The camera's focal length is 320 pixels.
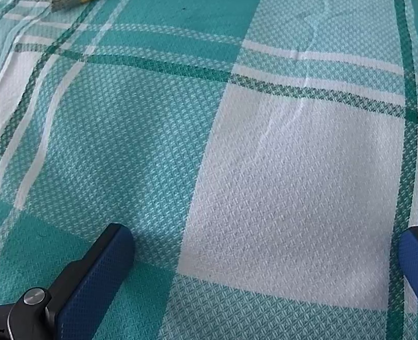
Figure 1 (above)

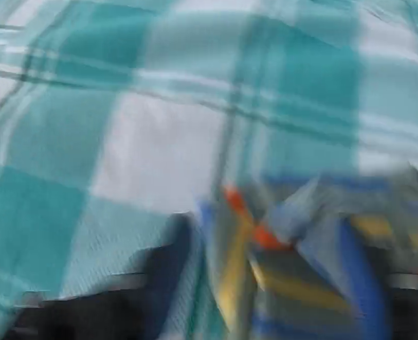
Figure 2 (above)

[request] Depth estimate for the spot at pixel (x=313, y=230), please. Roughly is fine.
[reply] Roughly 17 cm.
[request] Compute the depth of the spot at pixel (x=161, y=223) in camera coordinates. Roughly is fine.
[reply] Roughly 18 cm.
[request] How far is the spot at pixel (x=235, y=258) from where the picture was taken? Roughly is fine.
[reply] Roughly 16 cm.
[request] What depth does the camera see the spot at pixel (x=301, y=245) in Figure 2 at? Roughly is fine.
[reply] Roughly 17 cm.
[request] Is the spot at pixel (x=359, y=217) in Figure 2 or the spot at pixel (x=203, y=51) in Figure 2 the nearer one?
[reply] The spot at pixel (x=359, y=217) in Figure 2.
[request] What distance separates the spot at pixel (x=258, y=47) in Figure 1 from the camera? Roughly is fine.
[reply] Roughly 12 cm.
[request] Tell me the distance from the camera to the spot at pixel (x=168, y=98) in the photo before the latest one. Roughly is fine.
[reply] Roughly 12 cm.
